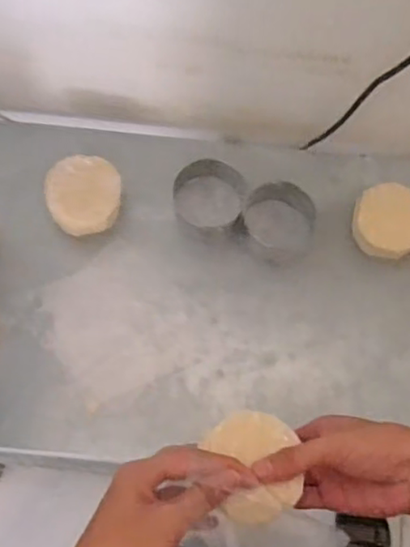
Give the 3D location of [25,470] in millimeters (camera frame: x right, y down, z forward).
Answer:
(-387, 425, 1379)

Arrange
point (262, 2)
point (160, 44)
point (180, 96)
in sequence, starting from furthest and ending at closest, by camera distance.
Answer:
point (180, 96) > point (160, 44) > point (262, 2)

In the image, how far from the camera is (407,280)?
754mm

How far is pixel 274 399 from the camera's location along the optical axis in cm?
69.6

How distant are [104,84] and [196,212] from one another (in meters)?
0.184

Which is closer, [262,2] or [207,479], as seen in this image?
[207,479]

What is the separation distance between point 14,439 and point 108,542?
31.2 centimetres

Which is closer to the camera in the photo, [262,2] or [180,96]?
[262,2]

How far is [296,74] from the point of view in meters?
0.694

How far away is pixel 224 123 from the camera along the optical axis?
796mm

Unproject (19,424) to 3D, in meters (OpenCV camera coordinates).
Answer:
(-0.199, 0.162, 0.690)

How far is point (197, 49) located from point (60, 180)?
0.679 ft

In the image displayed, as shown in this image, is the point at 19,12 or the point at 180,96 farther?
the point at 180,96

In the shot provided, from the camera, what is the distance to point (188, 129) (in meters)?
0.809

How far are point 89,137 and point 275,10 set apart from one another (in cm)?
27.1

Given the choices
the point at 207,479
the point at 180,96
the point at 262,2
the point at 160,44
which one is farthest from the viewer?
the point at 180,96

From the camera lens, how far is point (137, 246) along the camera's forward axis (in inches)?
29.38

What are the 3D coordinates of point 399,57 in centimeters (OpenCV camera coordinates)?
(18.6, -20.6, 61.7)

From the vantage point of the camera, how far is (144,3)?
2.064ft

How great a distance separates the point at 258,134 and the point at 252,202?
105 millimetres

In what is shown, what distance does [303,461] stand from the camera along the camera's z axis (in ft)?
1.546

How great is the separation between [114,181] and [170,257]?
10.7 centimetres

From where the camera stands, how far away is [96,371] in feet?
2.312
